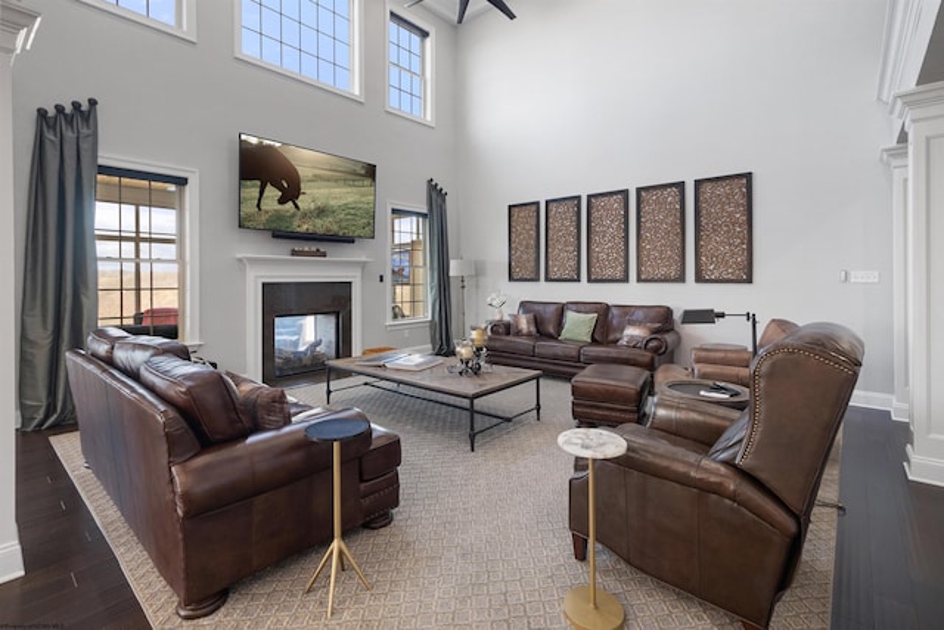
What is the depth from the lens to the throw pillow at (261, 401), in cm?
199.2
